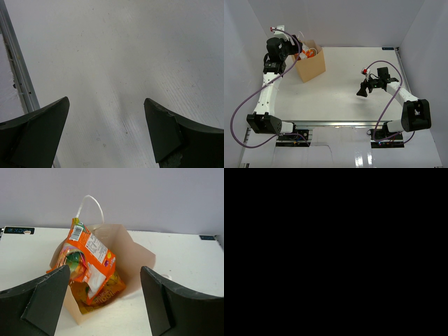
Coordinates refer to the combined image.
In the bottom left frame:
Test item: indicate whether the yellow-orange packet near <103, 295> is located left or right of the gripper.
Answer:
Aligning the TCP with the yellow-orange packet near <103, 295> requires a shift to the left.
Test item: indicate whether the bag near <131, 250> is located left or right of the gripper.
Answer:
Aligning the TCP with the bag near <131, 250> requires a shift to the right.
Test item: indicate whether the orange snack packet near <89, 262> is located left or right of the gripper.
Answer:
Aligning the TCP with the orange snack packet near <89, 262> requires a shift to the left.
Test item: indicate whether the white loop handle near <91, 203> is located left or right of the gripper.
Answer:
Aligning the TCP with the white loop handle near <91, 203> requires a shift to the left.
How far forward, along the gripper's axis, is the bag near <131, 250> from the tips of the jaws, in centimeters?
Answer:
Along the gripper's pointing direction, the bag near <131, 250> lies ahead of the fingertips by 15.0 cm.
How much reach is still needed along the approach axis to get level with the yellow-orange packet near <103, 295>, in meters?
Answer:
Moving straight along its axis, the tool tip reaches the level of the yellow-orange packet near <103, 295> after 0.073 m.
